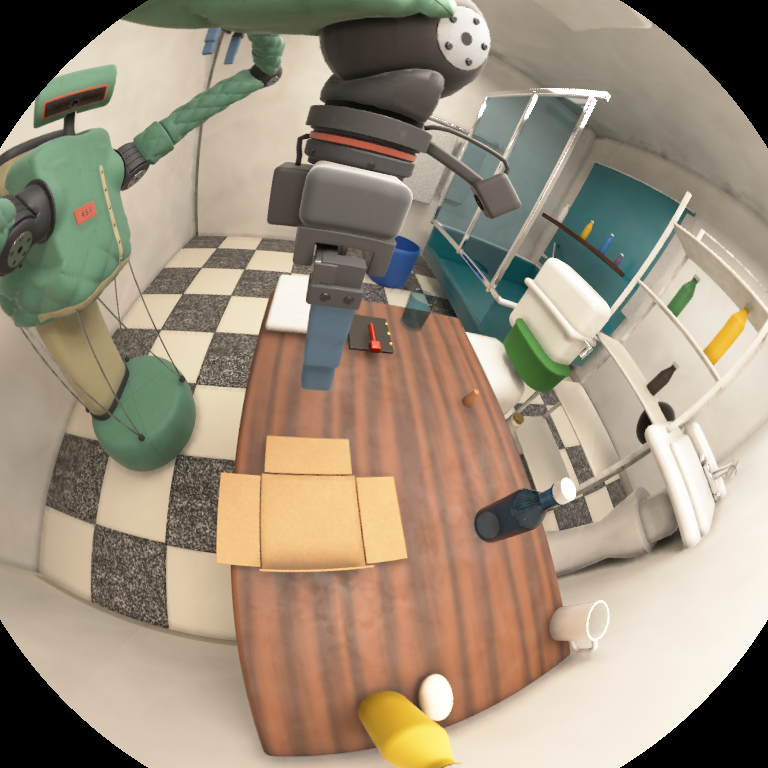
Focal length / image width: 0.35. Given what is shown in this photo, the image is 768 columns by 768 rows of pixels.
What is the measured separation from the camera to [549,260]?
954mm

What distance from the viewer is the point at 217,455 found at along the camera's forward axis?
1003 mm

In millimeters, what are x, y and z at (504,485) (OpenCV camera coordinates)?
(230, 194, 460)

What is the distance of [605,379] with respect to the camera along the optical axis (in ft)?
6.473

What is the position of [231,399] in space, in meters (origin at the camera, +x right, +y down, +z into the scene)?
(-0.750, 0.076, 1.191)

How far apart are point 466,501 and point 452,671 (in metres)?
0.293

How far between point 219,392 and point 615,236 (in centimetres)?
345.8

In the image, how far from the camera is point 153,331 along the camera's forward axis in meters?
1.255

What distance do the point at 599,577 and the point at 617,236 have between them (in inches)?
110.82

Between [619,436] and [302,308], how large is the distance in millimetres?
2677

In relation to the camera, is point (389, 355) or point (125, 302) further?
point (125, 302)

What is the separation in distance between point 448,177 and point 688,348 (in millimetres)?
2629

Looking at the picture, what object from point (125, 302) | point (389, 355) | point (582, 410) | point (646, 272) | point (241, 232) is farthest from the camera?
point (241, 232)

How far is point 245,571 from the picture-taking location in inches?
10.18

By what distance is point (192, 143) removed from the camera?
1.279m

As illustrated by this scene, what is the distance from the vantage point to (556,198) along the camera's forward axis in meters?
2.253

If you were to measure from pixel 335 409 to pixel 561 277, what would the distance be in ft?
3.412

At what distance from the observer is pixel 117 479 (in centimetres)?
73.1

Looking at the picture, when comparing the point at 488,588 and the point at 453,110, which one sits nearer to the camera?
the point at 488,588

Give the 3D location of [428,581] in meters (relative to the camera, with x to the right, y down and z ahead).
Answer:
(0.064, 0.285, 0.317)

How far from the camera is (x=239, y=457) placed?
0.355m

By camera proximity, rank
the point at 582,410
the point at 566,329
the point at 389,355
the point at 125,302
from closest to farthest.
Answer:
the point at 389,355 < the point at 566,329 < the point at 582,410 < the point at 125,302

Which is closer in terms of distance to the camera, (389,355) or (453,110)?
(389,355)
